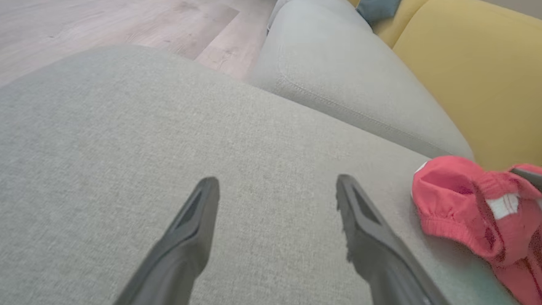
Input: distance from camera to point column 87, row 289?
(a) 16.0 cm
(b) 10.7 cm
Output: a
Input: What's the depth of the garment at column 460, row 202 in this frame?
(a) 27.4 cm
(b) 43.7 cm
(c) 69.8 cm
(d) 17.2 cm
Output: a
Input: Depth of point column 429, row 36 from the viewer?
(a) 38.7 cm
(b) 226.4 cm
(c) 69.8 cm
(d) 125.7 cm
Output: d
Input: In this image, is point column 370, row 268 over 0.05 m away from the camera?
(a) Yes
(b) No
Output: a
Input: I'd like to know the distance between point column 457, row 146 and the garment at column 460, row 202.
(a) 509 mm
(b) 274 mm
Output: a
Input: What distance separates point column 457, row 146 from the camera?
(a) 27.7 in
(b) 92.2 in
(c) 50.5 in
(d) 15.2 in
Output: a
